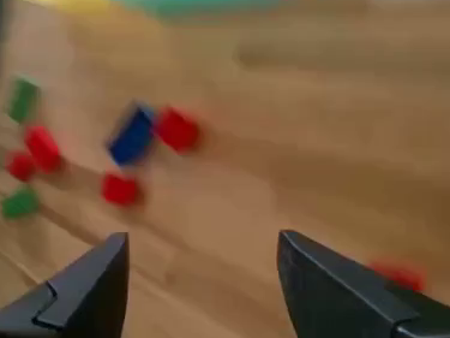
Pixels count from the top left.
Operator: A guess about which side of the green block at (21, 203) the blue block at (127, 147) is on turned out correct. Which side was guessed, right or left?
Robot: right
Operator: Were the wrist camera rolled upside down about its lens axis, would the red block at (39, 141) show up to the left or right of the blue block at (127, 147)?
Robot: right
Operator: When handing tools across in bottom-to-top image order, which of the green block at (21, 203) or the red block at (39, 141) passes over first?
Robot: the green block
